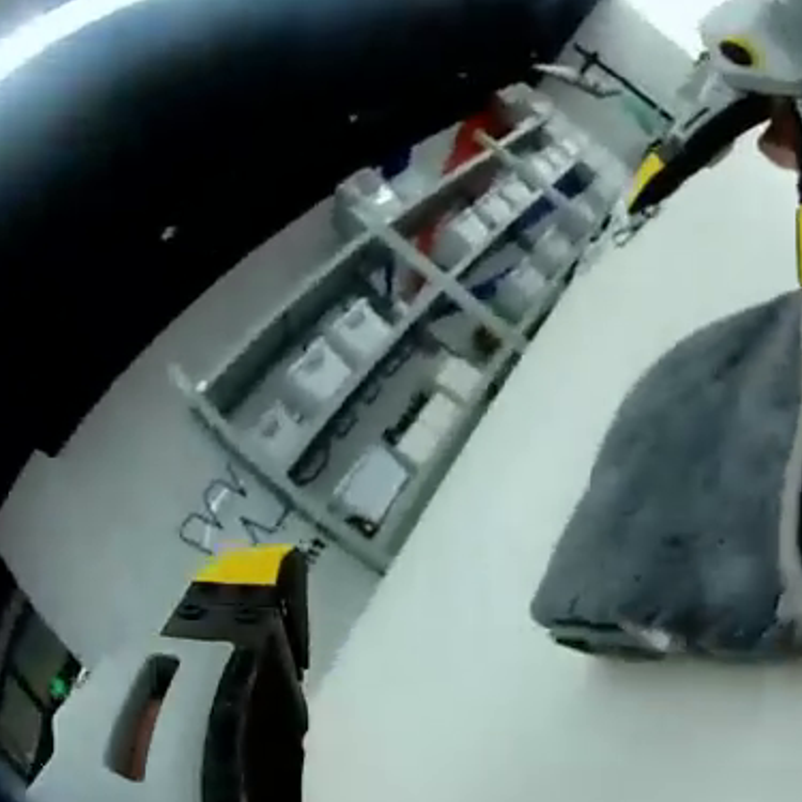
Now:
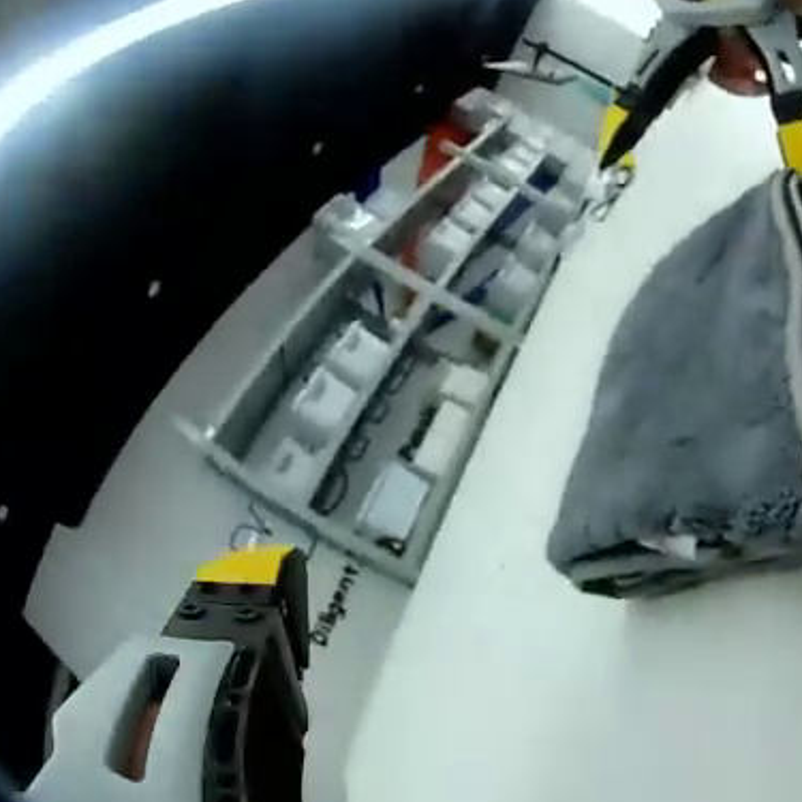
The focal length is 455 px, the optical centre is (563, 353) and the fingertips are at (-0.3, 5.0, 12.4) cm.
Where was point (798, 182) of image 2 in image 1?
out of view
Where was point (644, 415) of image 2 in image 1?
[643, 503]
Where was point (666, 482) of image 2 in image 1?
[653, 581]
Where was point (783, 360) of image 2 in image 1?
[779, 496]
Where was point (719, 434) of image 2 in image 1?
[710, 544]
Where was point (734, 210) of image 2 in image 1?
[762, 312]
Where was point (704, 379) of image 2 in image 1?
[704, 485]
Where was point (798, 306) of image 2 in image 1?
out of view
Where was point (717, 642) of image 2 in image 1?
[684, 715]
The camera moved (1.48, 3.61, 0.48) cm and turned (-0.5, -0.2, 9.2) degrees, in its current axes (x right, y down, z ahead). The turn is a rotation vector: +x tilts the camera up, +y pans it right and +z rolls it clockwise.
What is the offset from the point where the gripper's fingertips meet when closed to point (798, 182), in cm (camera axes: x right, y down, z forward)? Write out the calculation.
Match in image 1: out of view, so can't triangulate
Depth ≈ 18.7 cm
Right of the camera ≈ 11.3 cm
Down from the camera ≈ -8.2 cm
Offset = (right, down, depth) - fingertips = (11.3, -8.2, 18.7) - (-0.3, 5.0, 12.4) = (11.6, -13.2, 6.3) cm
Between the fingers? no
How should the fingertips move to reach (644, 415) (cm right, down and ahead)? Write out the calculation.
Match in image 1: (643, 503)
Lens distortion: too large to triangulate
Depth ≈ 19.0 cm
Right of the camera = (x - centre x) * depth / focal length = (644 - 563) * 19.0 / 455 = 3.4 cm
Down from the camera = (y - centre y) * depth / focal length = (415 - 353) * 19.0 / 455 = 2.6 cm
Offset = (right, down, depth) - fingertips = (3.4, 2.6, 19.0) - (-0.3, 5.0, 12.4) = (3.7, -2.4, 6.6) cm
Between the fingers? no
